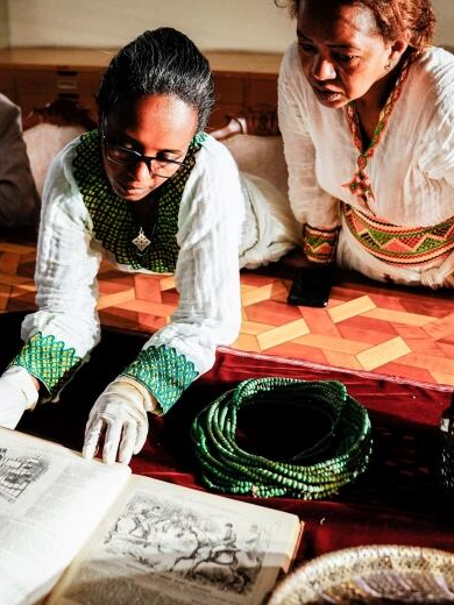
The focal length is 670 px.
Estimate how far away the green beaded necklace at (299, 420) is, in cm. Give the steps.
Endpoints: (190, 435), (373, 441)
Physical size ≈ 21.6 cm
Size in the image = sqrt((373 - 190)^2 + (441 - 435)^2) = 183 px
Distance from the camera = focal length * physical size / size in the image = 670 * 21.6 / 183 = 79.1 cm
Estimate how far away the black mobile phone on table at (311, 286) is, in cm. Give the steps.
Endpoints: (290, 286), (332, 286)
Physical size ≈ 8.2 cm
Size in the image = 332 - 290 = 42 px
Distance from the camera = focal length * physical size / size in the image = 670 * 8.2 / 42 = 130.8 cm
